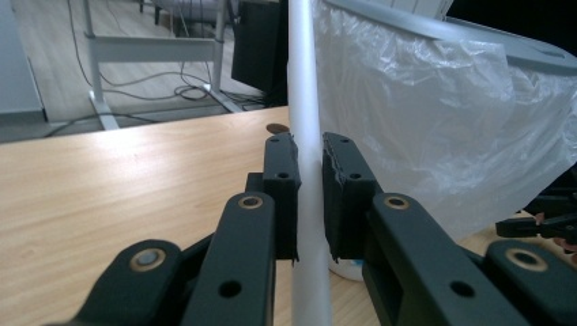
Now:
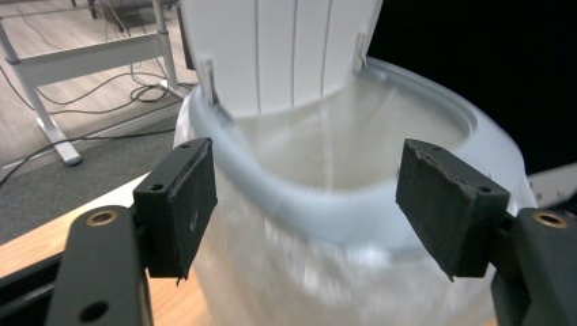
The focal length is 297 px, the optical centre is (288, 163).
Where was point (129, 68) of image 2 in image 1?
[180, 67]
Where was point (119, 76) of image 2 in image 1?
[167, 73]
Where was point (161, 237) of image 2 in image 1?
on the gripper
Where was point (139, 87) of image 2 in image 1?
[184, 86]
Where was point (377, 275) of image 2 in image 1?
[485, 54]
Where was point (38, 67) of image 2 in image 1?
[107, 45]
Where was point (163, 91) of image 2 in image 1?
[205, 93]
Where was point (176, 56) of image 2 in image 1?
[223, 67]
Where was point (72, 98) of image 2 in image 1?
[123, 82]
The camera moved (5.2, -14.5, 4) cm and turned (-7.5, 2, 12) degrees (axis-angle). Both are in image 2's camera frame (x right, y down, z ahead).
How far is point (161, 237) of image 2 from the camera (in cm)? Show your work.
In image 1: it moves with the camera, so can't triangulate
Depth ≈ 7.4 cm
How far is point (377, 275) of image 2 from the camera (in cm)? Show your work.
In image 1: (485, 54)
Lens distortion: small
Without the rotation = (485, 54) rotated by (7.5, -2, -12) degrees = (451, -30)
Parallax in y = -30 − 275 = -305 px
Pixels from centre = -30 − 163 = -193 px
Depth = (focal length × move down − pixels from centre × move ahead) ÷ parallax = (297 × (-14.5) − (-193) × 4) ÷ (-305) = (-4306.5 − (-772)) ÷ (-305) = -3534.5 ÷ (-305) = 11.6 cm
